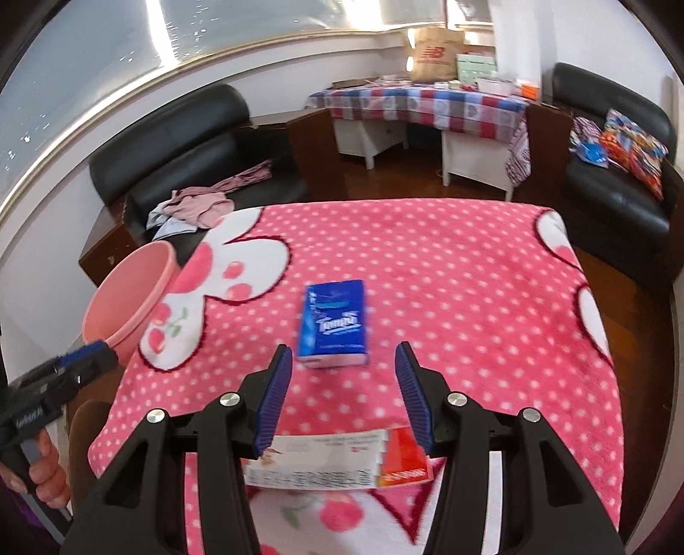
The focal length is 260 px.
viewer distance to the spot at pixel (140, 138) ... 75.5 cm
the spot at pixel (234, 173) depth (from camera) ... 101.8 cm
the spot at pixel (567, 243)-the spot at pixel (281, 174) closer to camera ... the spot at pixel (567, 243)
nearer to lens (the spot at pixel (511, 396) / the spot at pixel (210, 412)) ... the spot at pixel (210, 412)
the spot at pixel (402, 84) depth value ... 112.3 cm
